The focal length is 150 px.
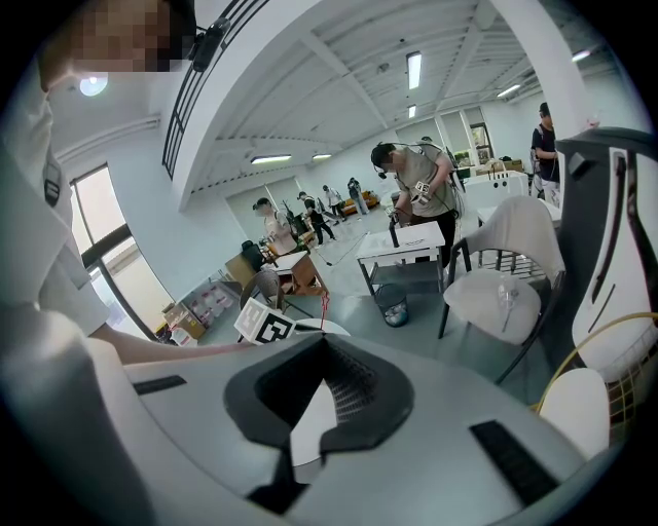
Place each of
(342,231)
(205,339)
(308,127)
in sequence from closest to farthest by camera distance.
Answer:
(205,339) < (308,127) < (342,231)

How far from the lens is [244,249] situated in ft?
12.94

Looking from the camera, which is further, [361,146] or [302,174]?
[302,174]

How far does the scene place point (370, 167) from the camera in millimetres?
5005

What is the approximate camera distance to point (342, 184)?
214.31 inches

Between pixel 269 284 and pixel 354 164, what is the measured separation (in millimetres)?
5456

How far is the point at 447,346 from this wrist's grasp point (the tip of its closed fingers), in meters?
1.11

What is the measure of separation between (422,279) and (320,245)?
3.45 m

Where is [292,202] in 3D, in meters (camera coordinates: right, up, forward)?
(-1.248, 1.932, 5.179)

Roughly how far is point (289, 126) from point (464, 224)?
379.6cm

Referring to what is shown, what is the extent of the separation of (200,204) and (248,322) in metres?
4.41

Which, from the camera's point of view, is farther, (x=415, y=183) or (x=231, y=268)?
(x=231, y=268)

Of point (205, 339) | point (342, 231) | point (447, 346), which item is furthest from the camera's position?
point (342, 231)

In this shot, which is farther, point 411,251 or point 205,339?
point 205,339

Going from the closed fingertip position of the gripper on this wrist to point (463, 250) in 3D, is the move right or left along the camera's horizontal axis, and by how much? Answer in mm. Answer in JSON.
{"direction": "right", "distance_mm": 672}

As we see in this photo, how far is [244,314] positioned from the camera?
0.26 meters

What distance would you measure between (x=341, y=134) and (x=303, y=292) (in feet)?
15.41

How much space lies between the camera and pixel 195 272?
293.3 cm

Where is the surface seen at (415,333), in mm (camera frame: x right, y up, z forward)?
(625, -538, 961)

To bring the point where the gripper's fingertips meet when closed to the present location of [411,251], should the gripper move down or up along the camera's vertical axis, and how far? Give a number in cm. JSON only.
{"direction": "up", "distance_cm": 10.5}

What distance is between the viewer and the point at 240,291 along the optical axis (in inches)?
61.86

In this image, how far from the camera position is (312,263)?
2172mm

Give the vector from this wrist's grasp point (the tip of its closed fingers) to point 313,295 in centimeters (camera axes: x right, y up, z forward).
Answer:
(-19.1, -43.0, 186.9)

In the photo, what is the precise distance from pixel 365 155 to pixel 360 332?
18.675 ft

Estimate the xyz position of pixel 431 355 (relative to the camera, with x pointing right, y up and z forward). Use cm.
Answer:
(63.6, -60.5, 76.3)

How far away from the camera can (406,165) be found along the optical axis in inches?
44.01

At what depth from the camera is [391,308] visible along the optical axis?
3.513 ft
